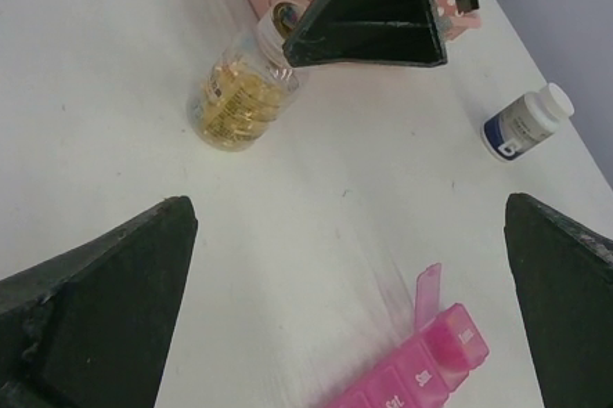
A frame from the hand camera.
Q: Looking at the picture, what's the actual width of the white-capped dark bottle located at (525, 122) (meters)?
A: I'd say 0.049 meters.
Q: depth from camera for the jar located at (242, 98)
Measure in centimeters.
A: Somewhere near 31.1 centimeters.
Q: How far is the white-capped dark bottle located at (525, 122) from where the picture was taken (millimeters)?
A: The depth is 541 millimeters.
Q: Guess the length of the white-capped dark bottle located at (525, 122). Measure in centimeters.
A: Somewhere around 9.5 centimeters.
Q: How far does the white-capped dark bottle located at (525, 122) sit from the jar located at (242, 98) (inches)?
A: Somewhere around 12.9 inches.
